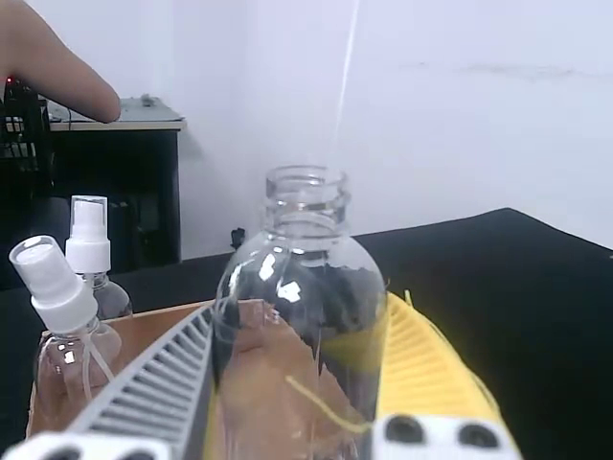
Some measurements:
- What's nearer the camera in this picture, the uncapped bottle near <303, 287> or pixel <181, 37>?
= uncapped bottle near <303, 287>
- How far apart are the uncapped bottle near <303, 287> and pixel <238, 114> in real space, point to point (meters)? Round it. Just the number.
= 1.67
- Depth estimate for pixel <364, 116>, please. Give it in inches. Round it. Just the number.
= 41
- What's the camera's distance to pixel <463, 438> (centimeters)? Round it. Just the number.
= 7
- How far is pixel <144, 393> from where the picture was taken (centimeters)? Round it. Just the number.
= 9
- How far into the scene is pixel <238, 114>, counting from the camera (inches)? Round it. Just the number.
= 67
